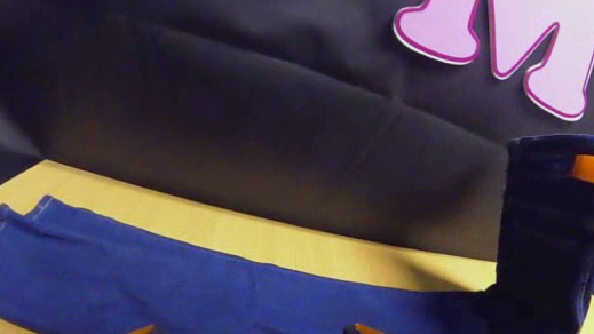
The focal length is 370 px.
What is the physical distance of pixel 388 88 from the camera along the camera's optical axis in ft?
1.443

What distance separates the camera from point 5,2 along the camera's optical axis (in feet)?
1.047

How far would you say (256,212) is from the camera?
57.3cm

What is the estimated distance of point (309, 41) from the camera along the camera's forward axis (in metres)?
0.399

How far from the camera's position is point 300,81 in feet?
1.417

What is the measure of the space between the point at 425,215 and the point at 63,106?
1.951ft

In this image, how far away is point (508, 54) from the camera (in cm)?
40.5

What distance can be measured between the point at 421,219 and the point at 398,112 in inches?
9.11

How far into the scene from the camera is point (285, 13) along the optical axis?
37.6cm

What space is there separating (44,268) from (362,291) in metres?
0.398

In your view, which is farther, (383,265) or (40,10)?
(383,265)

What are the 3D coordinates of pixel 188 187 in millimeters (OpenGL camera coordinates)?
(-166, -35, -540)

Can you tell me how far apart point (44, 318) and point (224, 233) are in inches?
11.69

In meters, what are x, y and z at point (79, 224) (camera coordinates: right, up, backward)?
(-0.265, -0.082, -0.388)

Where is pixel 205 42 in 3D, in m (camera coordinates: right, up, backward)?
(-0.103, 0.164, -0.393)

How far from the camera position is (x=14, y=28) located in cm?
34.6

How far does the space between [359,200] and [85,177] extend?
0.441 metres

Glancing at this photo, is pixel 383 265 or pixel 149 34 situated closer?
pixel 149 34

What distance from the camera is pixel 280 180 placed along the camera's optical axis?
20.84 inches

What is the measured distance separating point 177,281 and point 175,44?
312mm
